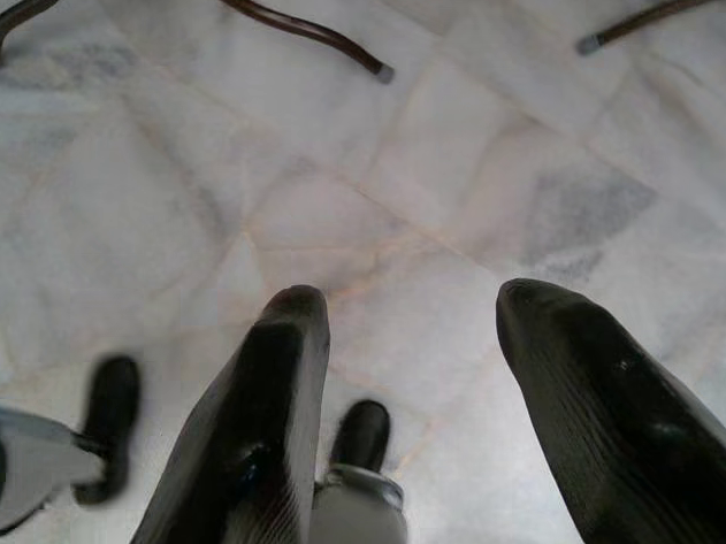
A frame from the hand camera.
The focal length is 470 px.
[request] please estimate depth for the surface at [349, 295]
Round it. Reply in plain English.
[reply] From the lens, the surface at [349, 295] is about 68 cm away.
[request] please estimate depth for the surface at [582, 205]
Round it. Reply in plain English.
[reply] From the lens, the surface at [582, 205] is about 71 cm away.
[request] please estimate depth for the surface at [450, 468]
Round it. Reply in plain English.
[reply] From the lens, the surface at [450, 468] is about 64 cm away.
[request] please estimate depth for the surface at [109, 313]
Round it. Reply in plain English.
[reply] From the lens, the surface at [109, 313] is about 68 cm away.
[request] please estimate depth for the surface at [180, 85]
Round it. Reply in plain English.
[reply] From the lens, the surface at [180, 85] is about 75 cm away.
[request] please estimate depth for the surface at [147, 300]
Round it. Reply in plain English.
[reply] From the lens, the surface at [147, 300] is about 69 cm away.
